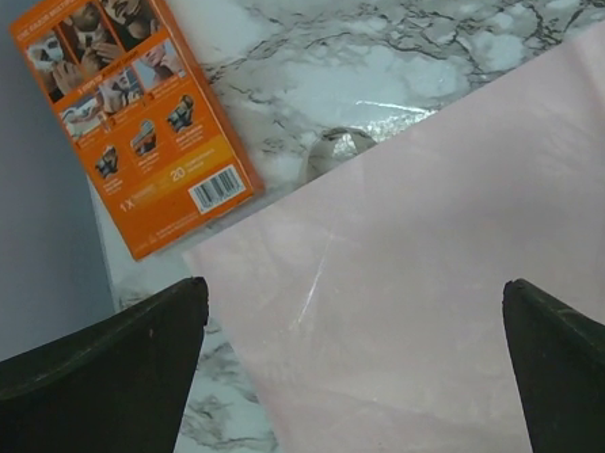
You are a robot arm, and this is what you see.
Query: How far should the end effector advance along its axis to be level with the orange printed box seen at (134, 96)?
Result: 0.19 m.
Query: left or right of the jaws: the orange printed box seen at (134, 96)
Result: Left.
